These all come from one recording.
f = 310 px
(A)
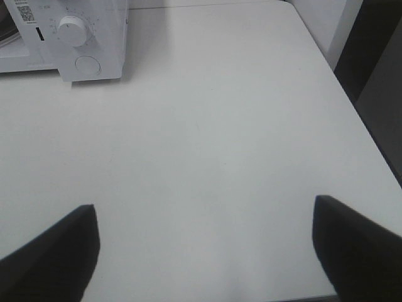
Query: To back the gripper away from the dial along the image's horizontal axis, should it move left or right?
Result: right
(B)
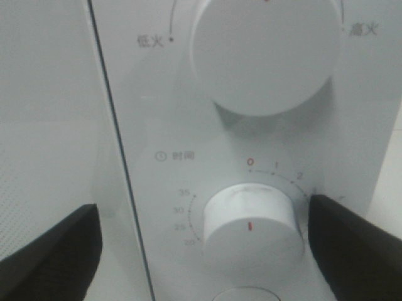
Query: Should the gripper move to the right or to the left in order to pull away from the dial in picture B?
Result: left
